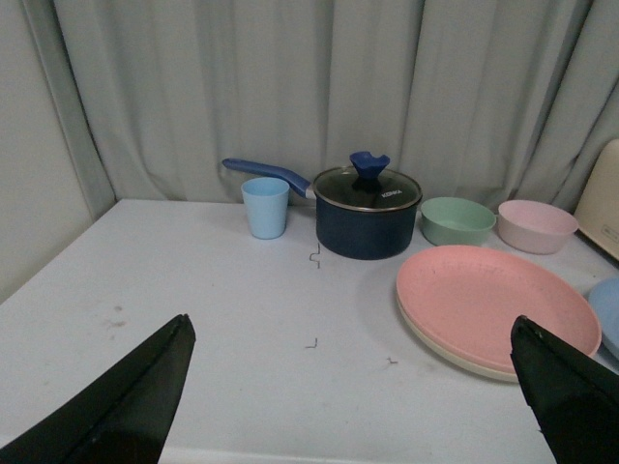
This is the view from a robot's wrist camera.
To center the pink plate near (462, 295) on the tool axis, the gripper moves 192mm to the right and 247mm down.
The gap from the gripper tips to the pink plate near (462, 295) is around 448mm.
